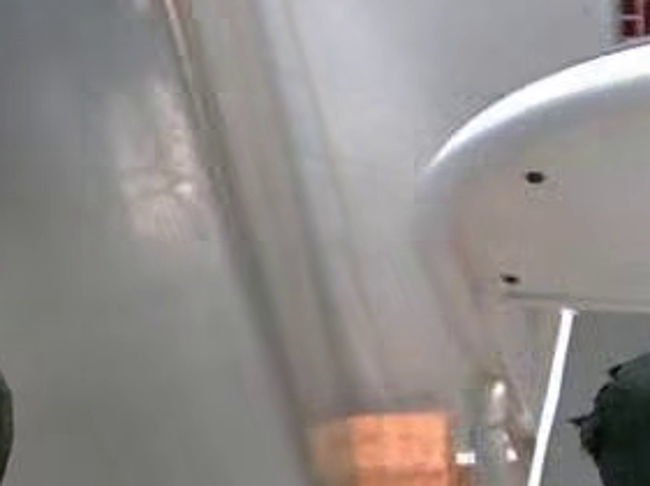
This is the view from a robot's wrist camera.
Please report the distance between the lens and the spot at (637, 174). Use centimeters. Close to 35.8 centimetres.
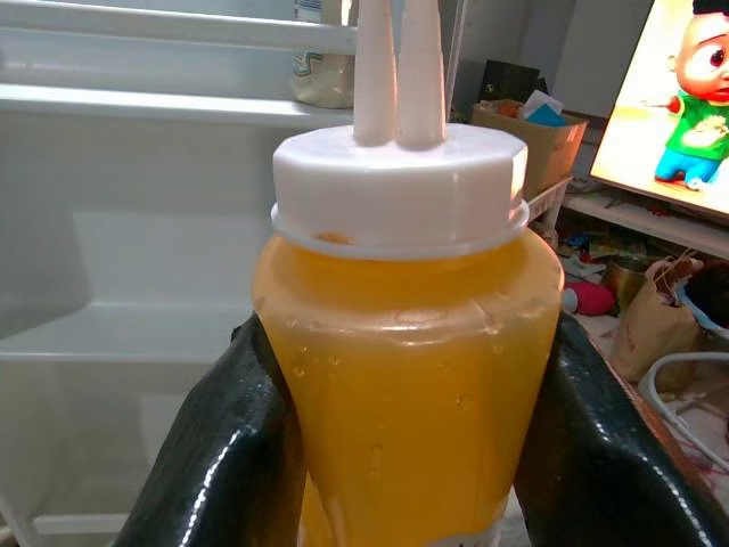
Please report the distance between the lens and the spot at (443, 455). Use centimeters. Close to 6.4 centimetres.
